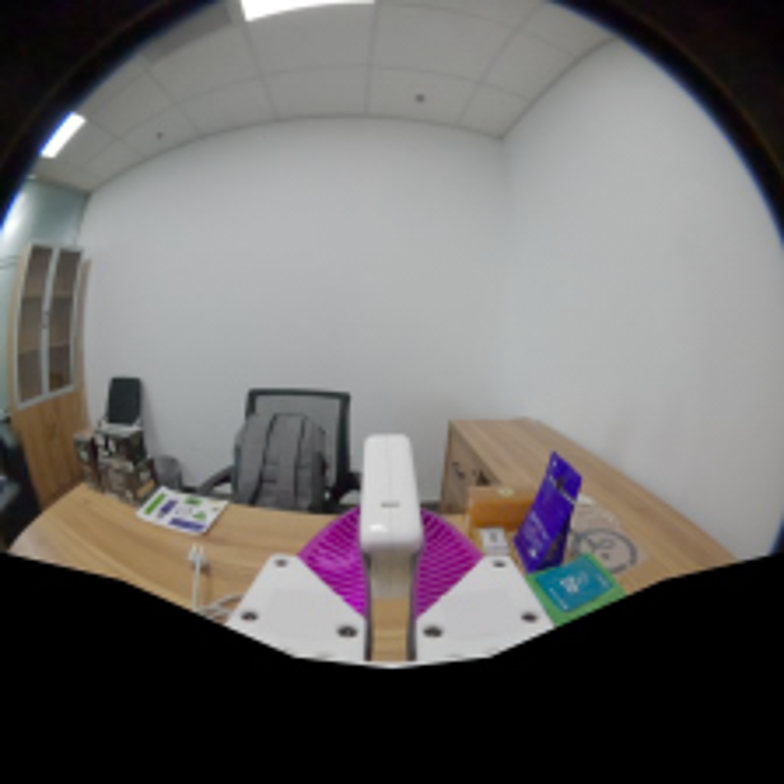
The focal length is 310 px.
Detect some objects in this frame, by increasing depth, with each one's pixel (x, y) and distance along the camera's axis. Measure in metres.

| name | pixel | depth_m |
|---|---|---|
| teal green booklet | [582, 586] | 0.323 |
| white charging cable | [197, 561] | 0.329 |
| brown cardboard box | [498, 509] | 0.529 |
| gray backpack | [281, 460] | 0.941 |
| black mesh office chair | [330, 411] | 1.130 |

